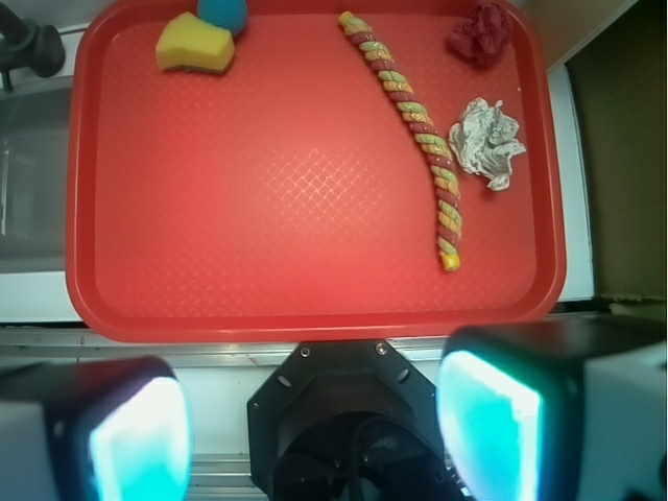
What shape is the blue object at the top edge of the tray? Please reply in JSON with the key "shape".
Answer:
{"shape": "round"}
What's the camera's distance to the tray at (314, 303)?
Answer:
~11.1 in
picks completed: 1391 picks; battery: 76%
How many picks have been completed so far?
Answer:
So far, 1391 picks have been completed.
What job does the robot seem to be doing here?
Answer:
Picking up objects from a tray
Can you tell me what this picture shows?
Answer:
A robot gripper's view looking down at a red tray holding a yellow sponge, a round blue object, a colourful twisted rope-like stick, and two crumpled pieces, one white and one dark red.
